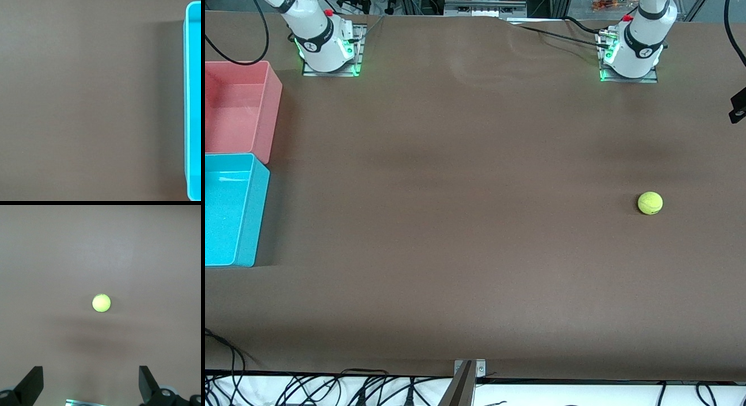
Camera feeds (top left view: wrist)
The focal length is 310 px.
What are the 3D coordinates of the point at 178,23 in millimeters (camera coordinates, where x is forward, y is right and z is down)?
(558, 144, -143)

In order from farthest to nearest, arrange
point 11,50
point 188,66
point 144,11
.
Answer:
1. point 11,50
2. point 144,11
3. point 188,66

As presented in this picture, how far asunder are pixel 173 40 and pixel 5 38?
0.32 meters

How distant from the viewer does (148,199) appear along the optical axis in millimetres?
590

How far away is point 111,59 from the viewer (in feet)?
1.90

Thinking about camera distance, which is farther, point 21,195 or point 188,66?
point 21,195

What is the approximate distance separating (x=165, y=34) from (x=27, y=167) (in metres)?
0.37

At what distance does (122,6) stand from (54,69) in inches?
6.82

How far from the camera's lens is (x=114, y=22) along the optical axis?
0.57m

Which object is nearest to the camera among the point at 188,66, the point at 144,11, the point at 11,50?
the point at 188,66

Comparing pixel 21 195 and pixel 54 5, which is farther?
pixel 21 195

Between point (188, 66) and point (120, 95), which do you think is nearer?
point (188, 66)

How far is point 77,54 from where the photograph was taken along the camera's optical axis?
0.59 meters

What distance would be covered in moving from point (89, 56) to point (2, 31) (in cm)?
17.3

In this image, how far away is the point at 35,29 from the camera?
0.60 m

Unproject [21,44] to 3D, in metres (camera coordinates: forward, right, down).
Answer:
(0.603, -0.149, -0.106)

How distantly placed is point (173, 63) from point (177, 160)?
0.612ft

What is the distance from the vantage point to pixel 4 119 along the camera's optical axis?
2.028 feet

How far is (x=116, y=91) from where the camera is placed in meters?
0.58

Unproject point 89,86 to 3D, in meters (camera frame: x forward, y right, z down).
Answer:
(0.590, -0.019, -0.028)

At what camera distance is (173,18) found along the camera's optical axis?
0.56 m

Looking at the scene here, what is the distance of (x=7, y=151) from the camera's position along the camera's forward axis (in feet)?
2.04

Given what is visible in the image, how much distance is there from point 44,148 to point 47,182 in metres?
0.07
